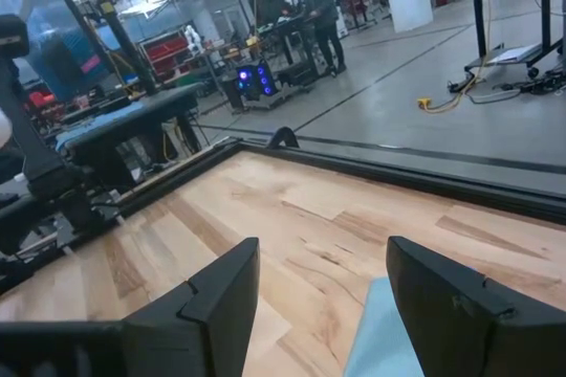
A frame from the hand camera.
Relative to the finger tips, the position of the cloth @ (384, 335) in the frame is lower.
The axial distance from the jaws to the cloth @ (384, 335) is 103 mm.
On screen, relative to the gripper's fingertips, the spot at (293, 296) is lower.
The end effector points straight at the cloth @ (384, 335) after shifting 60 mm to the right and 136 mm down.
